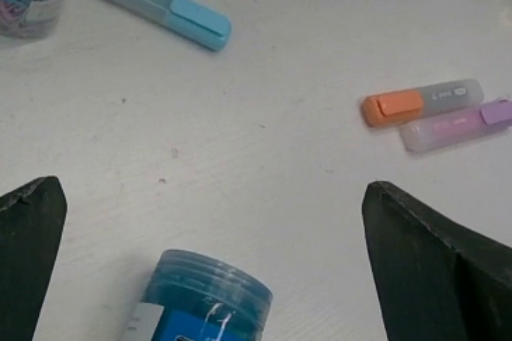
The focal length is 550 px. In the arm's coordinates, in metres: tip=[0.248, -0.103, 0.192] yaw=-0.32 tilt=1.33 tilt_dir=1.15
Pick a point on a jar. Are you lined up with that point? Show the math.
Jar: pixel (192, 340)
Going straight down, the gripper lands at: (97, 284)
Offset right in the picture ~ 0.036 m
Offset up in the picture ~ -0.031 m
Picture right, in the arm's axes = (cos(yaw), sin(yaw)) = (cos(-0.32), sin(-0.32)) = (0.949, -0.315)
Picture up, in the arm's axes = (-sin(yaw), cos(yaw)) = (0.315, 0.949)
Move = offset right * picture right + offset up * picture up = 0.036 * (0.949, -0.315) + (-0.031) * (0.315, 0.949) = (0.024, -0.041) m
Target = tip + move = (0.248, -0.103) + (0.024, -0.041) = (0.272, -0.144) m
Length of the move = sqrt(0.024**2 + (-0.041)**2) = 0.048 m
Lined up (within 0.02 m)? 0.048 >= 0.02, so no
